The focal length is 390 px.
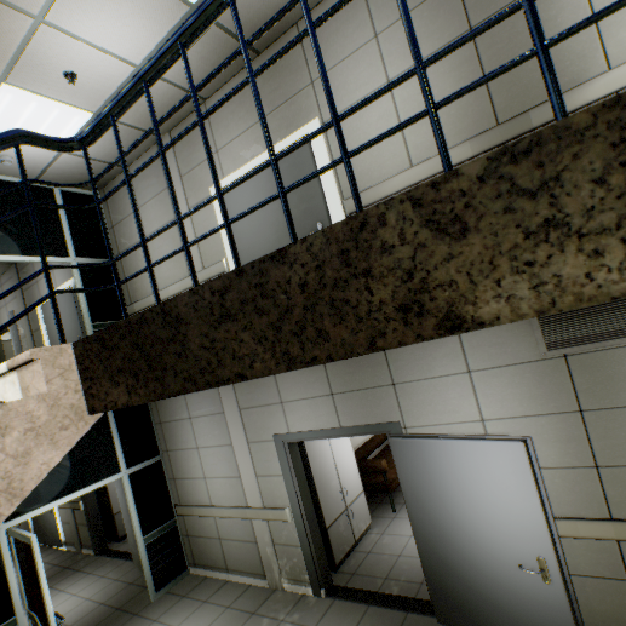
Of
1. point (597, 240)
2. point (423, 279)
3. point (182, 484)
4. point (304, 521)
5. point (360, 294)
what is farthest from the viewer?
point (182, 484)

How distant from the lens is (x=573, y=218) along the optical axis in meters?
0.63

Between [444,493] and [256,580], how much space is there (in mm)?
3599

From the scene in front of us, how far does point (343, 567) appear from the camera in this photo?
18.0 ft

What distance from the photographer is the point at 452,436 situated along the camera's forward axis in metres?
3.64

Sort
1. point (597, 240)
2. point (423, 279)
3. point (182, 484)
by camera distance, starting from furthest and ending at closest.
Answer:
point (182, 484) > point (423, 279) > point (597, 240)

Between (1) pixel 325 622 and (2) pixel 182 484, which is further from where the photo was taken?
(2) pixel 182 484

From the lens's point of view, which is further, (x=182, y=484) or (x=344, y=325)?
(x=182, y=484)

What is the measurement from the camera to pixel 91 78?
4.51m

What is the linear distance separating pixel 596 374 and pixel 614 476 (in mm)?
868

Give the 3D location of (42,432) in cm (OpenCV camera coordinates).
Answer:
(-99, 44, 142)

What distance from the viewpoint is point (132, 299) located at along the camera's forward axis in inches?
265

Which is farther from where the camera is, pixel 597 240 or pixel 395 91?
pixel 395 91

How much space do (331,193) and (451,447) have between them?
2955 mm

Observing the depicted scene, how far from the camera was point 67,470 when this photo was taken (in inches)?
216

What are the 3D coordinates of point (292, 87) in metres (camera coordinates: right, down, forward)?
(-0.24, -2.62, 4.62)

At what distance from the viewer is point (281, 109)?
15.5 feet

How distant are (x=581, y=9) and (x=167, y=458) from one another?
755cm

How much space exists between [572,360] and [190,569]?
666 centimetres

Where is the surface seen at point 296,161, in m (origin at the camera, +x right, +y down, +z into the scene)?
(-0.20, -1.78, 4.65)

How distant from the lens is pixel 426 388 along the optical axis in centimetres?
400

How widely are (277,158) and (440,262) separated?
0.74 metres

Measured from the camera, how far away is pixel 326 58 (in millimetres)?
4350
